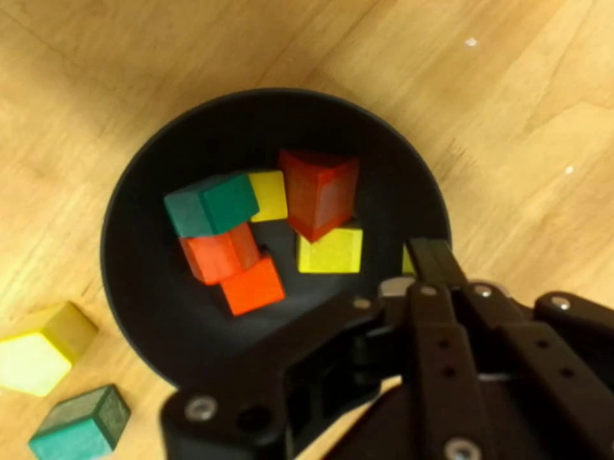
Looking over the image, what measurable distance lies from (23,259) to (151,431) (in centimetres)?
25.3

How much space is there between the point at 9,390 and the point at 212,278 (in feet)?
0.532

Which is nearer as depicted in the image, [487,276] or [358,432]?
[358,432]

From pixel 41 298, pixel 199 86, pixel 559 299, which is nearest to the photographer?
pixel 559 299

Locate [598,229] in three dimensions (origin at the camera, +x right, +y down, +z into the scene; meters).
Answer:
(0.199, -0.001, 0.305)

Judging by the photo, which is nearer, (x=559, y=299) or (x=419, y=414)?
(x=419, y=414)

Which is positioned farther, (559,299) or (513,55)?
(513,55)

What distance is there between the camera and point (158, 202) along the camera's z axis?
25.9cm

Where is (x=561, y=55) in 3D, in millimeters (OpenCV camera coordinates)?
(154, -106, 272)

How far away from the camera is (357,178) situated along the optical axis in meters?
0.272

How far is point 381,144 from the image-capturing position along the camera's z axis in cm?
23.9

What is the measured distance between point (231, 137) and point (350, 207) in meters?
0.078

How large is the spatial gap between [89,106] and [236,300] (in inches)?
5.32

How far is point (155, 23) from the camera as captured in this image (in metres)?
0.259

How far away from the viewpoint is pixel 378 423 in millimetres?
83

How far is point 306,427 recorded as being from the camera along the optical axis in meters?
0.101

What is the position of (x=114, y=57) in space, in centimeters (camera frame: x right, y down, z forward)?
(-10.2, -9.3, 26.3)

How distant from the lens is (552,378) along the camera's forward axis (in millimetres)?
82

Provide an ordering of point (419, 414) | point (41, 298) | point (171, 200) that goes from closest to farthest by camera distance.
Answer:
point (419, 414), point (171, 200), point (41, 298)

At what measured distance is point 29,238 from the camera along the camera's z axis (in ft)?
0.945

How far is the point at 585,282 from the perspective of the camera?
0.316 m

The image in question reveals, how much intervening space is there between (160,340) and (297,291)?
8.6cm

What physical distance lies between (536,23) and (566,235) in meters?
0.138
